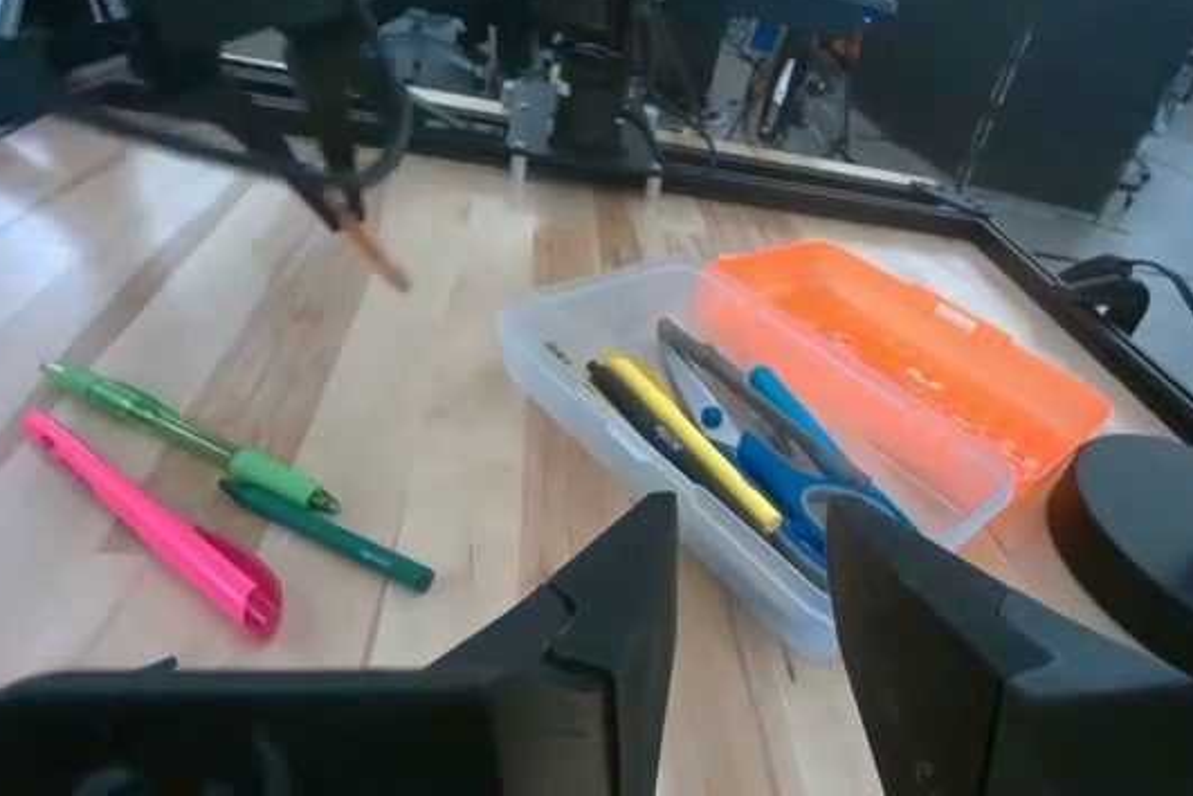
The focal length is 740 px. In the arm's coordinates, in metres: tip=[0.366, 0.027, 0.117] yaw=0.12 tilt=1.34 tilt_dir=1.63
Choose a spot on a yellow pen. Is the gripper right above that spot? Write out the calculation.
Yellow pen: at (654, 401)
Where the gripper would land: below the image
Gap right in the image ≈ 0.004 m
Gap up in the image ≈ 0.197 m
Image right, in the arm's axes = (cos(yaw), sin(yaw)) = (cos(0.12), sin(0.12)) = (0.993, 0.120)
Image up, in the arm's axes = (-sin(yaw), cos(yaw)) = (-0.120, 0.993)
Move = gap right · image right + gap up · image up = 0.004 · (0.993, 0.120) + 0.197 · (-0.120, 0.993) = (-0.020, 0.196) m
New position = tip + move = (0.366, 0.027) + (-0.020, 0.196) = (0.346, 0.223) m
Distance to move = √((-0.020)² + 0.196²) = 0.197 m
Lined up (within 0.02 m)? 0.197 ≥ 0.02, so no
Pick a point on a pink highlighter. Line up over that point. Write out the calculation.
Pink highlighter: at (216, 563)
Where the gripper would land: below the image
Gap right in the image ≈ -0.130 m
Gap up in the image ≈ 0.078 m
Image right, in the arm's axes = (cos(yaw), sin(yaw)) = (cos(0.12), sin(0.12)) = (0.993, 0.120)
Image up, in the arm's axes = (-sin(yaw), cos(yaw)) = (-0.120, 0.993)
Move = gap right · image right + gap up · image up = -0.130 · (0.993, 0.120) + 0.078 · (-0.120, 0.993) = (-0.138, 0.062) m
New position = tip + move = (0.366, 0.027) + (-0.138, 0.062) = (0.228, 0.089) m
Distance to move = √((-0.138)² + 0.062²) = 0.151 m
Lined up to begin with (within 0.02 m)? 0.151 ≥ 0.02, so no
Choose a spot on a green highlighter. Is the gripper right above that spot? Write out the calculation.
Green highlighter: at (126, 403)
Where the gripper would land: below the image
Gap right in the image ≈ -0.197 m
Gap up in the image ≈ 0.148 m
Image right, in the arm's axes = (cos(yaw), sin(yaw)) = (cos(0.12), sin(0.12)) = (0.993, 0.120)
Image up, in the arm's axes = (-sin(yaw), cos(yaw)) = (-0.120, 0.993)
Move = gap right · image right + gap up · image up = -0.197 · (0.993, 0.120) + 0.148 · (-0.120, 0.993) = (-0.213, 0.123) m
New position = tip + move = (0.366, 0.027) + (-0.213, 0.123) = (0.153, 0.150) m
Distance to move = √((-0.213)² + 0.123²) = 0.246 m
Lined up (within 0.02 m)? 0.246 ≥ 0.02, so no
